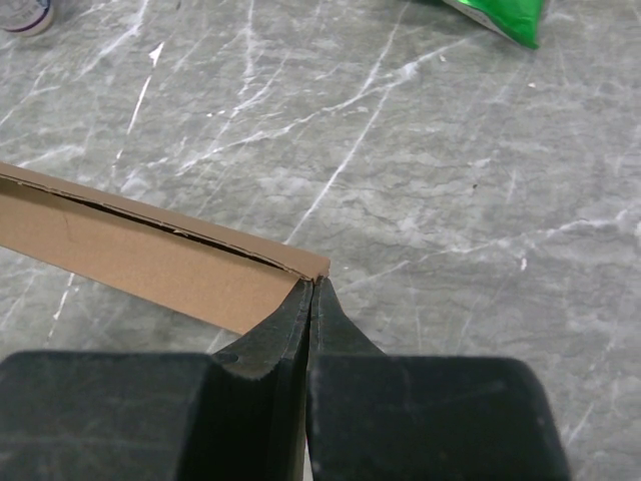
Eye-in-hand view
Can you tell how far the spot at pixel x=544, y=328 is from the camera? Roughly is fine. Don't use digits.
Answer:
Two hundred seventy millimetres.
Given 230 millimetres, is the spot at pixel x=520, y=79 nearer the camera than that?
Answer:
No.
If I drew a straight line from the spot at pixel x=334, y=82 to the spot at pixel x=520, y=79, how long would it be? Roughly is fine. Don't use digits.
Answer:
One hundred fifty-six millimetres.
